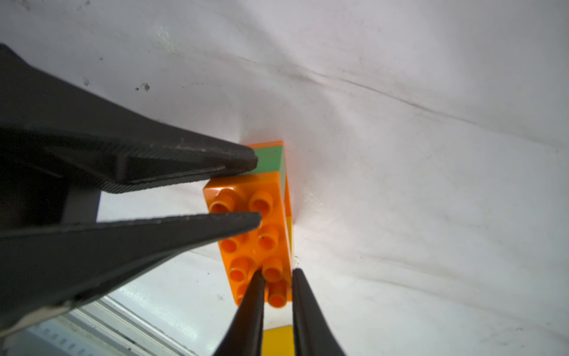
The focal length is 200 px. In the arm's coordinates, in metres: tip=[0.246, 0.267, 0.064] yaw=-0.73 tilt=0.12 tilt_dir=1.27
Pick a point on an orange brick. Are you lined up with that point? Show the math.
Orange brick: pixel (271, 237)
Where the gripper would land: (279, 284)
Gap right in the picture: about -0.003 m
Gap up in the picture: about 0.028 m
Picture right, in the arm's axes = (cos(yaw), sin(yaw)) = (cos(-0.73), sin(-0.73)) = (0.745, -0.667)
Picture up, in the arm's axes = (-sin(yaw), cos(yaw)) = (0.667, 0.745)
Move = gap right * picture right + gap up * picture up = -0.003 * (0.745, -0.667) + 0.028 * (0.667, 0.745) = (0.016, 0.023) m
New position = tip + move = (0.246, 0.267) + (0.016, 0.023) = (0.262, 0.290) m
Length of the move = sqrt(0.016^2 + 0.023^2) = 0.028 m
Lined up (within 0.02 m)? 0.028 >= 0.02, so no
